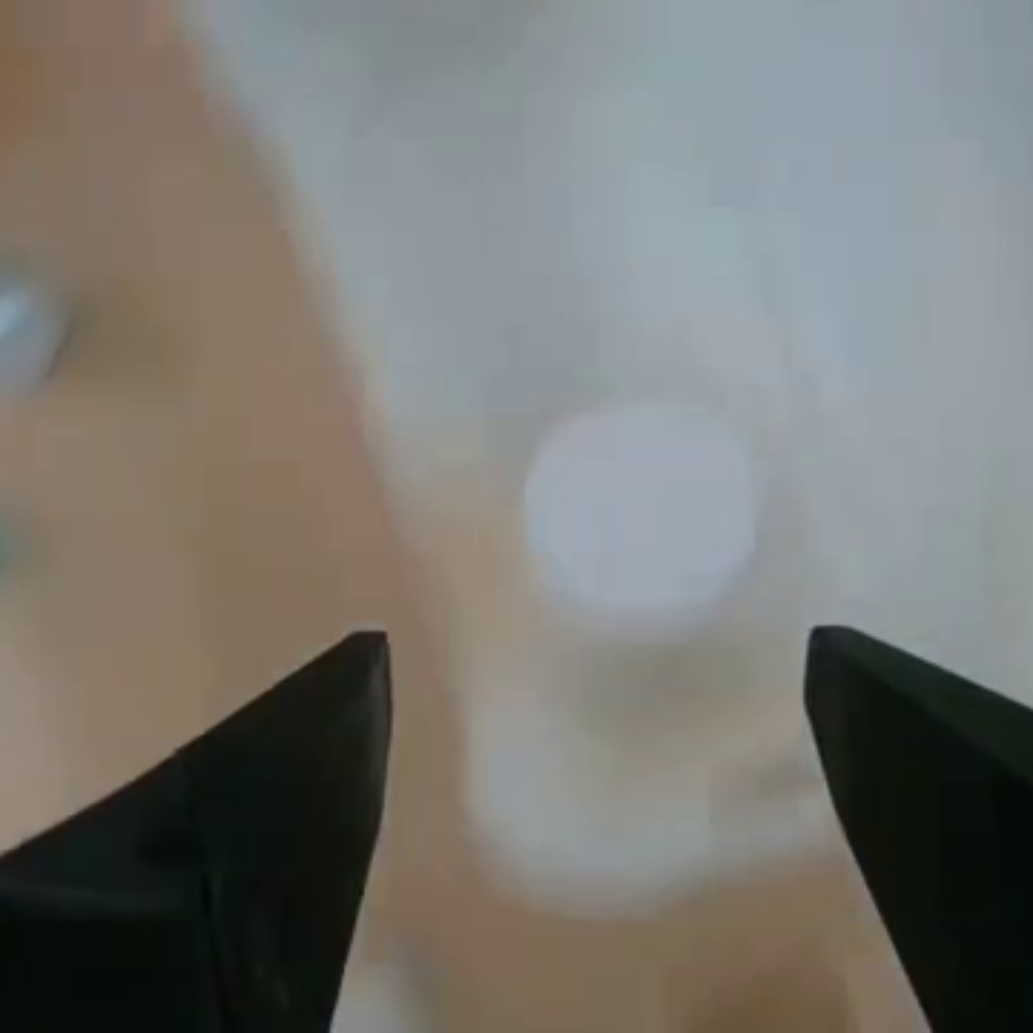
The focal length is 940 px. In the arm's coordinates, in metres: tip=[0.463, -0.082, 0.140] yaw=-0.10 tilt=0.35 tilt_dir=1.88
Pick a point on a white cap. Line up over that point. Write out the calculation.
White cap: at (644, 486)
Spot straight below the gripper: (637, 561)
Gap right in the image ≈ 0.002 m
Gap up in the image ≈ 0.020 m
Image right, in the arm's axes = (cos(yaw), sin(yaw)) = (cos(-0.10), sin(-0.10)) = (0.995, -0.100)
Image up, in the arm's axes = (-sin(yaw), cos(yaw)) = (0.100, 0.995)
Move = gap right · image right + gap up · image up = 0.002 · (0.995, -0.100) + 0.020 · (0.100, 0.995) = (0.004, 0.020) m
New position = tip + move = (0.463, -0.082) + (0.004, 0.020) = (0.467, -0.062) m
Distance to move = √(0.004² + 0.020²) = 0.02040 m
Lined up to begin with (within 0.02 m)? 0.02040 ≥ 0.02, so no
